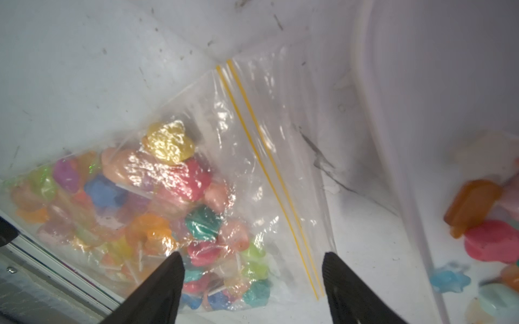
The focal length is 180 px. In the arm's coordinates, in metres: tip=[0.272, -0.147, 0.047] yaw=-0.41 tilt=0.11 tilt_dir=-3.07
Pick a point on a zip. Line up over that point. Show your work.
Zip: at (266, 173)
Going straight down, the gripper lands at: (259, 219)
Offset right in the picture: about 0.004 m
Offset up in the picture: about 0.034 m
Picture right, in the arm's axes = (cos(yaw), sin(yaw)) = (cos(-0.41), sin(-0.41)) = (0.917, -0.399)
Picture up, in the arm's axes = (-sin(yaw), cos(yaw)) = (0.399, 0.917)
Move = offset right * picture right + offset up * picture up = 0.004 * (0.917, -0.399) + 0.034 * (0.399, 0.917) = (0.017, 0.030) m
New position = tip + move = (0.272, -0.147) + (0.017, 0.030) = (0.289, -0.117) m
Length of the move = sqrt(0.017^2 + 0.030^2) = 0.034 m
Lined up already (within 0.02 m)? 0.034 >= 0.02, so no
